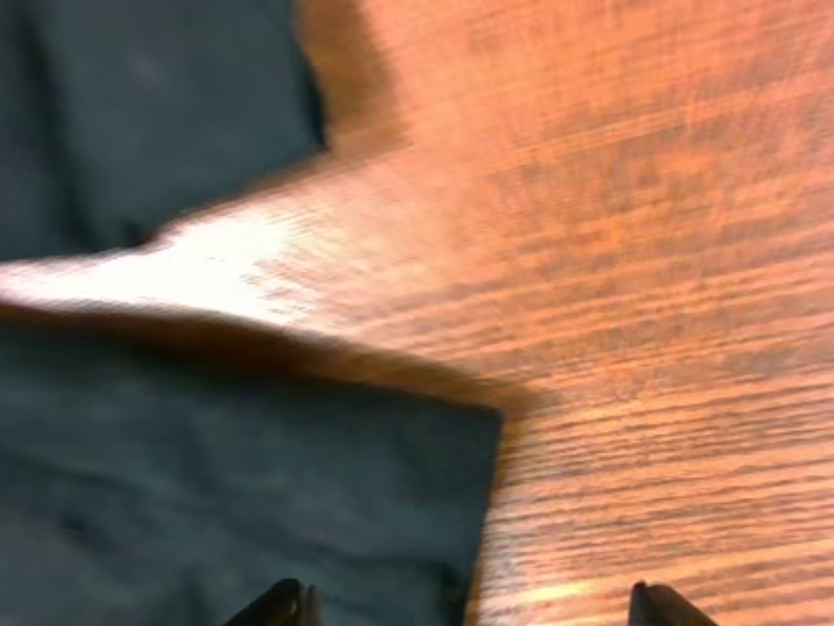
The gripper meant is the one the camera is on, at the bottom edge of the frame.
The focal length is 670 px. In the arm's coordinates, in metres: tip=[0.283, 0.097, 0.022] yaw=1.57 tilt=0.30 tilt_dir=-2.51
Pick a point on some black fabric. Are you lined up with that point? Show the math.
Black fabric: at (79, 487)
Going straight down, the gripper lands at: (507, 512)
Error right in the picture: about -0.097 m
Error up in the picture: about -0.003 m
Picture right, in the arm's axes = (cos(yaw), sin(yaw)) = (cos(1.57), sin(1.57)) = (0.001, 1.000)
Picture up, in the arm's axes = (-sin(yaw), cos(yaw)) = (-1.000, 0.001)
Move = error right * picture right + error up * picture up = -0.097 * (0.001, 1.000) + (-0.003) * (-1.000, 0.001) = (0.003, -0.097) m
Target = tip + move = (0.283, 0.097) + (0.003, -0.097) = (0.286, 0.000) m
Length of the move = sqrt(0.003^2 + (-0.097)^2) = 0.097 m
Lined up (within 0.02 m)? 0.097 >= 0.02, so no
